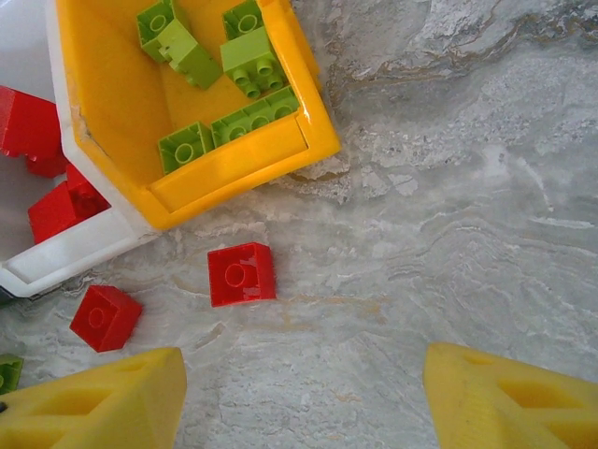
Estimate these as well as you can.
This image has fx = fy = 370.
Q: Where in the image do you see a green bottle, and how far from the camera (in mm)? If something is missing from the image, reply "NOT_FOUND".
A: NOT_FOUND
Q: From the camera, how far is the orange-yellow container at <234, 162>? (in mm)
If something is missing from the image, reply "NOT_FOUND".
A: about 196 mm
